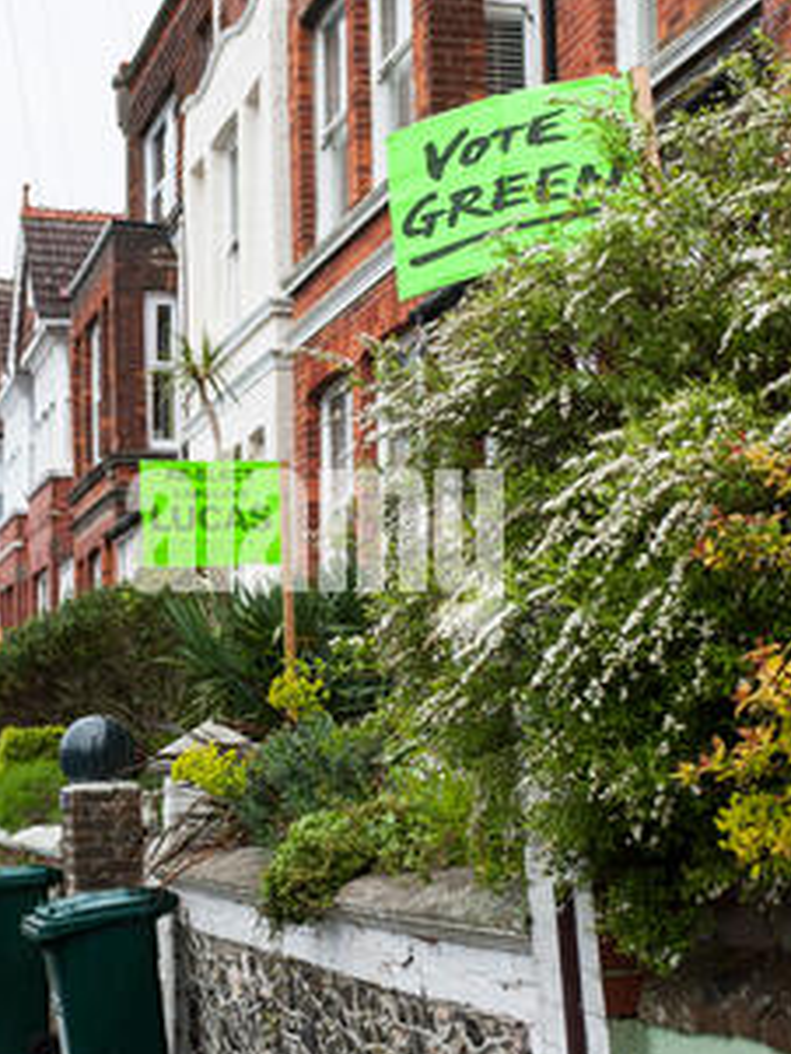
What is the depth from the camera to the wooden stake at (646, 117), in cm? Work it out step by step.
Edge pixels: (640, 65), (652, 168)
True span across the line of sight ≈ 31.4 cm
Span in the image = √((652 − 640)² + (168 − 65)²) = 104 px
Focal length ≈ 2030 px
Depth = focal length × true span ÷ span in the image = 2030 × 31.4 ÷ 104 = 612.9 cm
